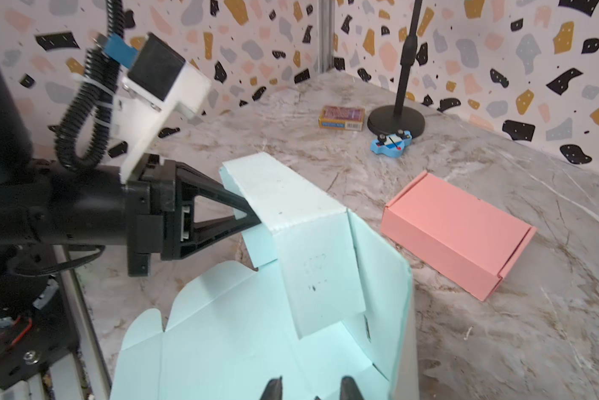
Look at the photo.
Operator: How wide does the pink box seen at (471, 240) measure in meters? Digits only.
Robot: 0.108
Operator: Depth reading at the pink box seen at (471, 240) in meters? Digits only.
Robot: 0.336
